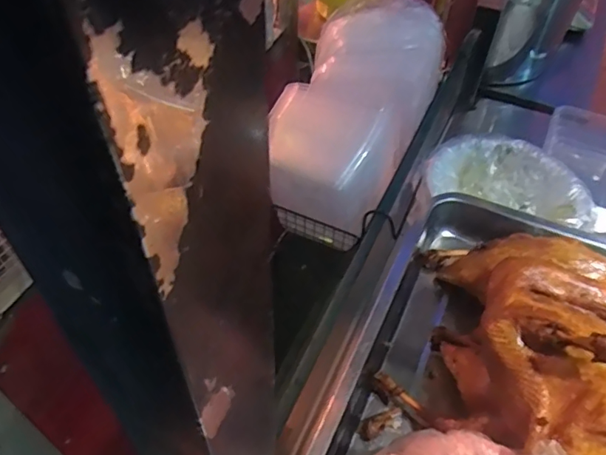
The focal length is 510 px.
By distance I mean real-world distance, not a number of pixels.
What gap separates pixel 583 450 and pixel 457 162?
0.430 meters

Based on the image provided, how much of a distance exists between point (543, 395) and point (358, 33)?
0.491 m

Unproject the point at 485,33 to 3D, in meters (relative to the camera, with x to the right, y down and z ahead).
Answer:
(0.286, -0.304, 0.814)

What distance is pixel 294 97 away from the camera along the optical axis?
1.935 feet

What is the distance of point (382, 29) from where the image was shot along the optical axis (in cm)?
67.0

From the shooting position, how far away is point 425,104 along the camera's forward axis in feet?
2.322

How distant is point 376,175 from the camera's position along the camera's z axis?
61.3cm

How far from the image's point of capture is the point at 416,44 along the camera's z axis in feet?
2.185

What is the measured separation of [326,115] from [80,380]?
20.07 inches

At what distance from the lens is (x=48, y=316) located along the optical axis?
23.53 inches

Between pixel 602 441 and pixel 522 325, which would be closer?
pixel 602 441

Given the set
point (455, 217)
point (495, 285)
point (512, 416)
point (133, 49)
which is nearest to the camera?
point (133, 49)

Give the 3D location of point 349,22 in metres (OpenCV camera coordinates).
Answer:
(0.060, -0.269, 0.670)

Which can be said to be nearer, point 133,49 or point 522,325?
point 133,49

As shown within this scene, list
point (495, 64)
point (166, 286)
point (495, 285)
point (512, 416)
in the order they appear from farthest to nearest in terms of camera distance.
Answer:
point (495, 64)
point (495, 285)
point (512, 416)
point (166, 286)

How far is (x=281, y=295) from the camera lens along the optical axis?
1125 mm

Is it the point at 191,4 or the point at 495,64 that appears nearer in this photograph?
the point at 191,4

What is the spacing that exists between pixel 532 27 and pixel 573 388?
2.580ft

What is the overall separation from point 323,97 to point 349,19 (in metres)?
0.155

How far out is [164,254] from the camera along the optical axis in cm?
7.5

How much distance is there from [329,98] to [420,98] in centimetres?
15.5

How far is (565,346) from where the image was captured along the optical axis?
1.105ft

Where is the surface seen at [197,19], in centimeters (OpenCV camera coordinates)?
(-1.3, -2.6, 6.2)
